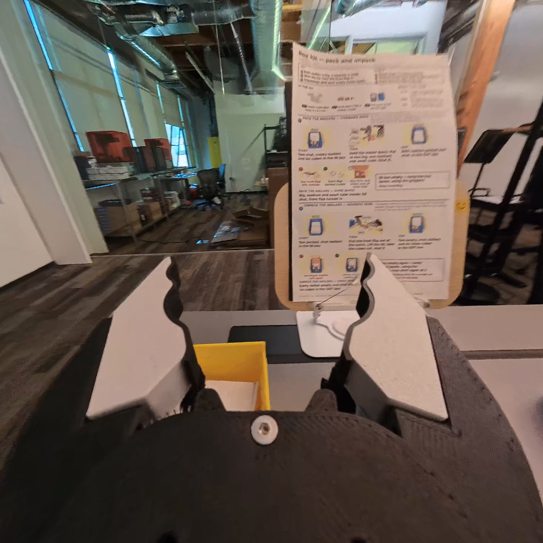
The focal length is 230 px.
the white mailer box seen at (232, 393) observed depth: 1 foot
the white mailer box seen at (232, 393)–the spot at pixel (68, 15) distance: 17 feet
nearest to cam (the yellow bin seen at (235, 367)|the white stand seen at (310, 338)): The yellow bin
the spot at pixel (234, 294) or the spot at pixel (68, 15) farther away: The spot at pixel (68, 15)
